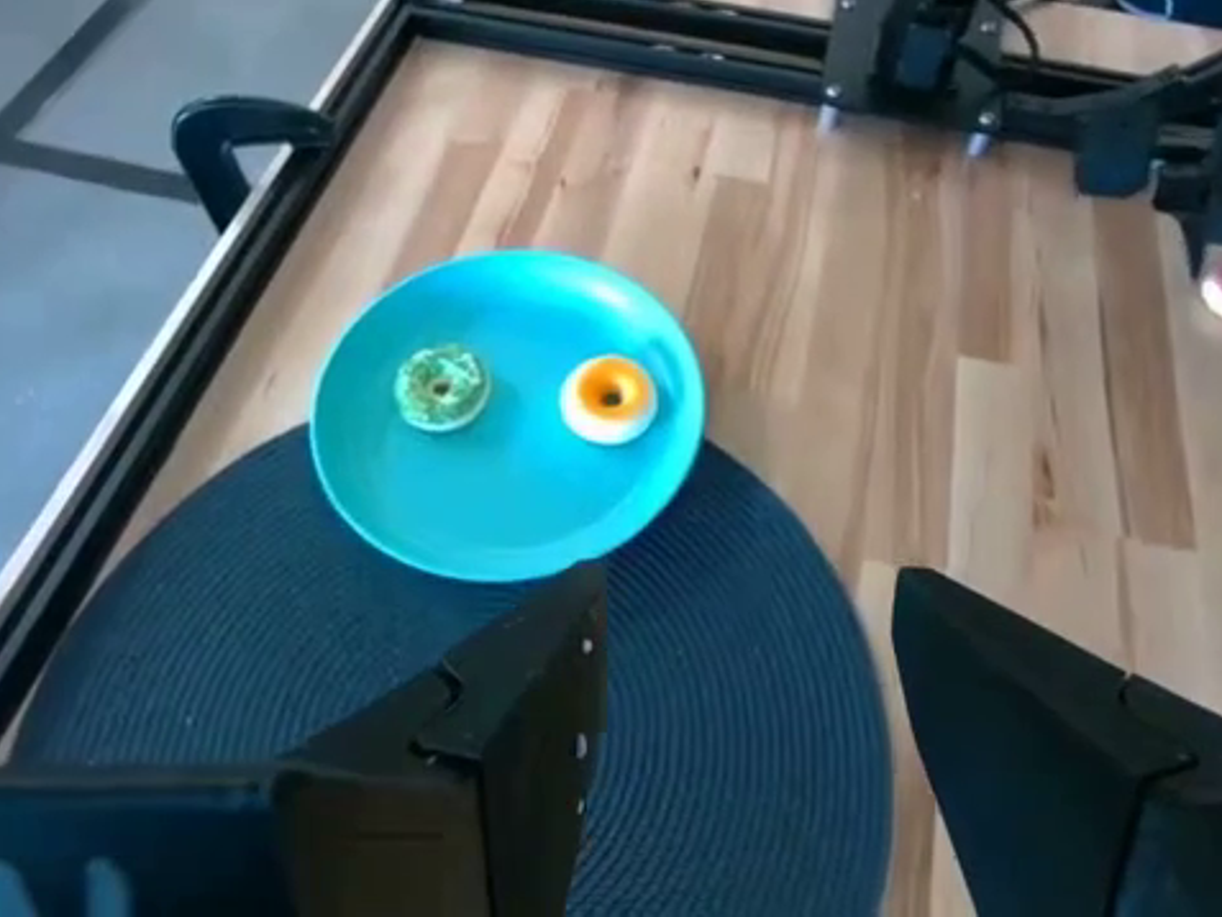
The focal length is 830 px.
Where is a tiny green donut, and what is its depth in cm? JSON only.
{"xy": [444, 382], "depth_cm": 44.4}
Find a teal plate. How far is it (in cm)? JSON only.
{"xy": [393, 495], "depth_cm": 43.0}
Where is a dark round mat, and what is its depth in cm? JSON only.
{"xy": [254, 664], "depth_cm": 38.5}
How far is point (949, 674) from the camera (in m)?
0.09
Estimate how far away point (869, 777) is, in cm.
37.8
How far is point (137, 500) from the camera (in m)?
0.42
